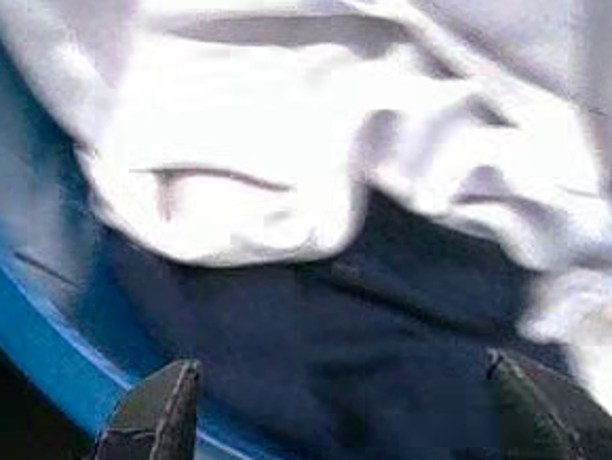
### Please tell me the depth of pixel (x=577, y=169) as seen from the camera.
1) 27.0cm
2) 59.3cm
1

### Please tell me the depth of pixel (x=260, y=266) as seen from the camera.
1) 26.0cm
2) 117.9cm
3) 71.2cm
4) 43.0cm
1

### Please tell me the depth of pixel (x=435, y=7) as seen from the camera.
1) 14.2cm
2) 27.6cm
2

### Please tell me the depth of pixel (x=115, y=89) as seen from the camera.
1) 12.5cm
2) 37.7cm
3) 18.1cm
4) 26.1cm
4

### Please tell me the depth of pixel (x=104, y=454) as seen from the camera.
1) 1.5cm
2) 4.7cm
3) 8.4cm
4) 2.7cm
3

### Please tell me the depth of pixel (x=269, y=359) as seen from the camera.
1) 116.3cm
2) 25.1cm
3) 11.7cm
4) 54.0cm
2

